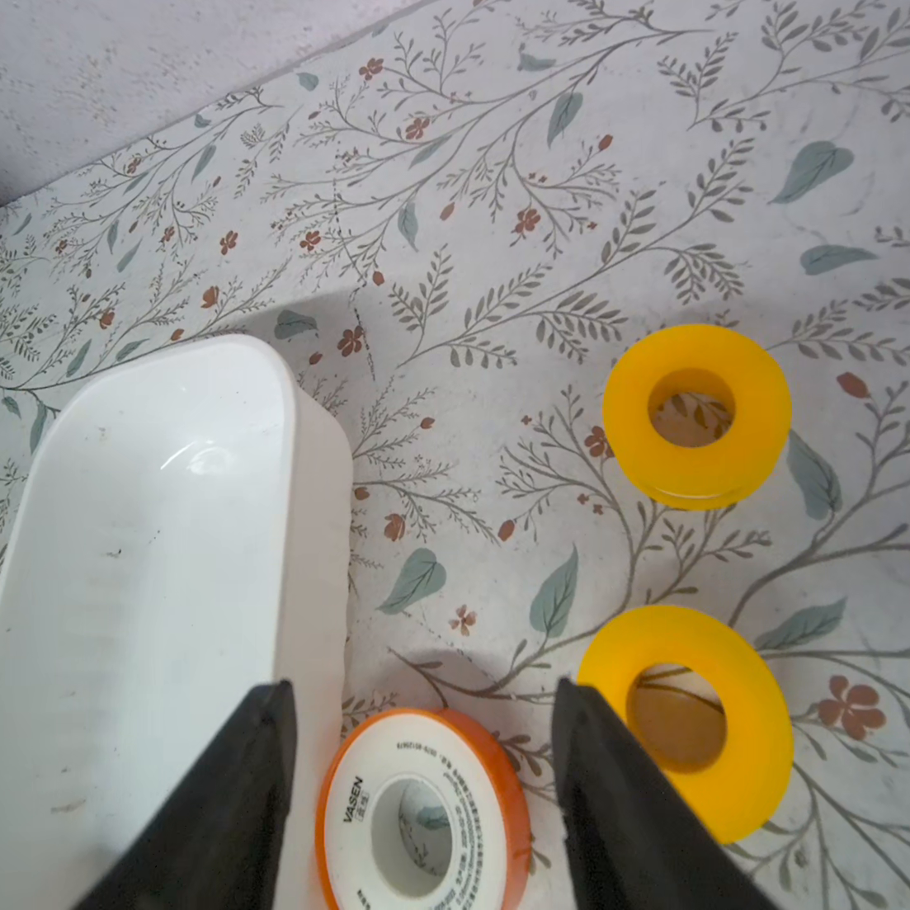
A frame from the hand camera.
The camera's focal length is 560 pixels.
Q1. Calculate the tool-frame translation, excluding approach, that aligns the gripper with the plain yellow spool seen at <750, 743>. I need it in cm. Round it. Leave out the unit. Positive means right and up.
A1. (9, -6)

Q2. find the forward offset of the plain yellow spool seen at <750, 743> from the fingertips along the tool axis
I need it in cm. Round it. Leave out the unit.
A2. 4

